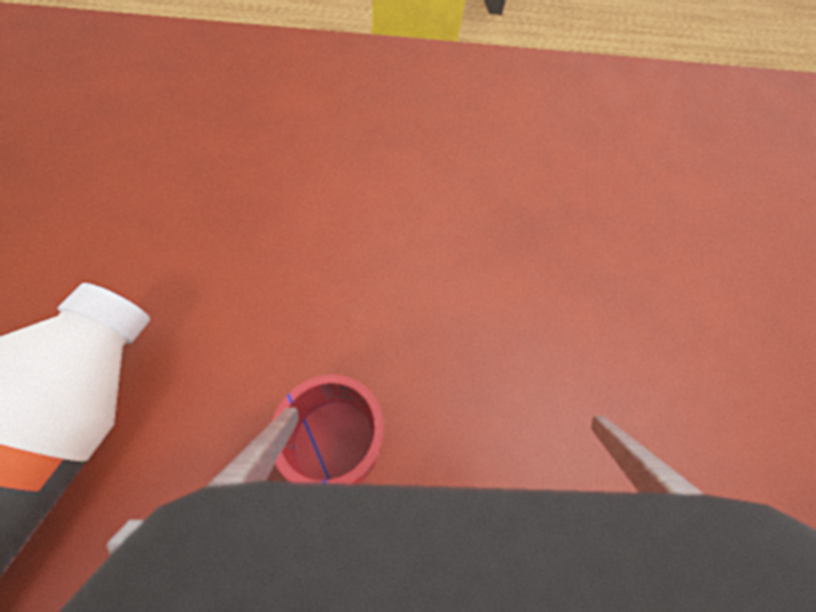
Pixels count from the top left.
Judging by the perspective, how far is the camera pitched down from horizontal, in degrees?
59 degrees
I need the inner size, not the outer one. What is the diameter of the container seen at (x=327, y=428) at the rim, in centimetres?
3.7cm
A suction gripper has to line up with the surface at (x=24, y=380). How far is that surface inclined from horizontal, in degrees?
42 degrees
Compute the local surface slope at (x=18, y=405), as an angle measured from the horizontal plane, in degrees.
40 degrees
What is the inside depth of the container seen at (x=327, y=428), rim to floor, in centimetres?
3.1cm
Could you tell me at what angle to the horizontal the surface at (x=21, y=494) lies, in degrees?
77 degrees
